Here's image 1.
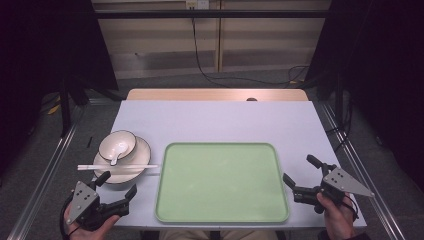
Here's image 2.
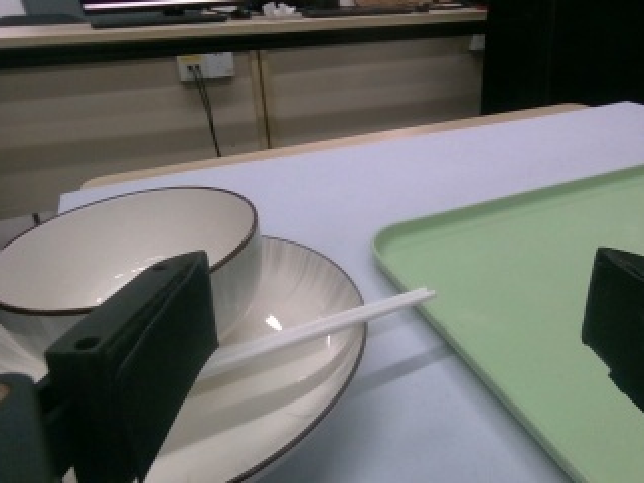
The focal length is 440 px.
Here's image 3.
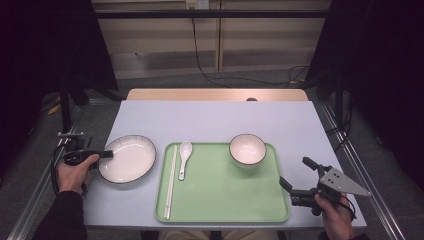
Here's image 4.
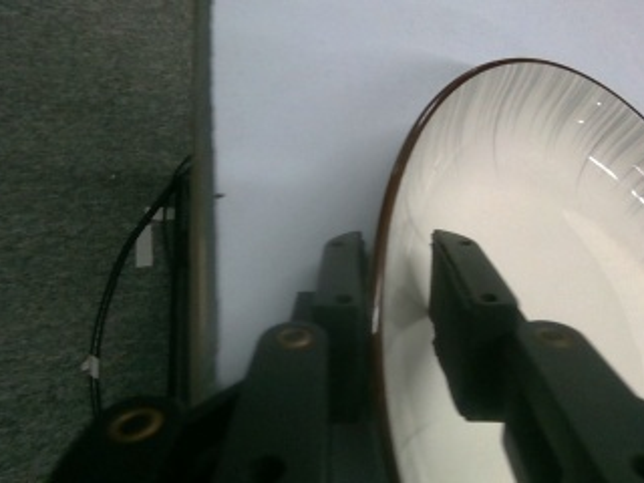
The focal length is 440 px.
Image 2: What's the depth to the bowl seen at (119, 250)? 0.26 m or so.
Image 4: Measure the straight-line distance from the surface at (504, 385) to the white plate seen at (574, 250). Roughly 0.11 m in a straight line.
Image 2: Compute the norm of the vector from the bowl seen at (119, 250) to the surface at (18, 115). I'd say 1.40 m.
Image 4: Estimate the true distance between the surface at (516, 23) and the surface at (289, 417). Somewhere around 0.20 m.
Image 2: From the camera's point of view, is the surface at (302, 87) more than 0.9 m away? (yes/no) yes
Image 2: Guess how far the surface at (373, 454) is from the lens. It's about 0.18 m away.
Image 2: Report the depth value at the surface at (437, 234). Around 0.33 m.
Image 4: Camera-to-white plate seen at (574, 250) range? Somewhere near 0.16 m.
